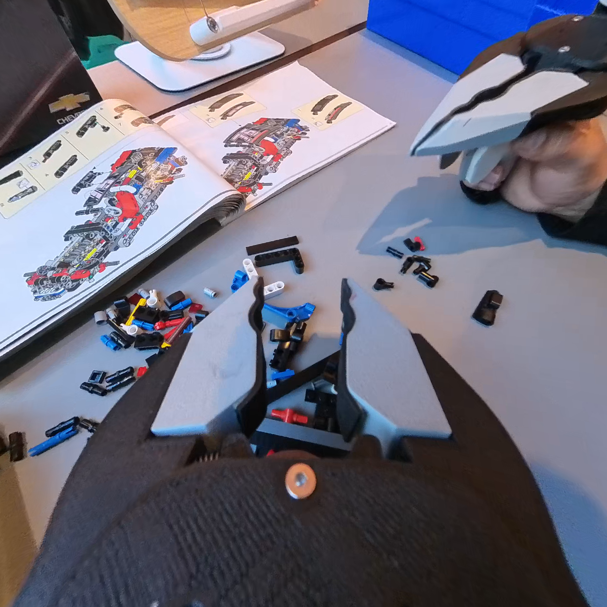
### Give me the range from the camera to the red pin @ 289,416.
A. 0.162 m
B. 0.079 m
A.

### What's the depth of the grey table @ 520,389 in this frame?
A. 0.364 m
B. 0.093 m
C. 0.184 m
C.

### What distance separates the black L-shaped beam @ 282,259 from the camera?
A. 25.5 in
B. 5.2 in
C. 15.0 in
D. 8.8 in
D.

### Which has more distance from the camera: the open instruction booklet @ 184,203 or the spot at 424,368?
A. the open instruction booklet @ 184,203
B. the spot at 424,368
A.

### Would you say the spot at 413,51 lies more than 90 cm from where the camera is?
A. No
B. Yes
A.

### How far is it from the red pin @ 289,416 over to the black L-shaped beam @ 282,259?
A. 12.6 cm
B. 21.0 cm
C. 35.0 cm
A.

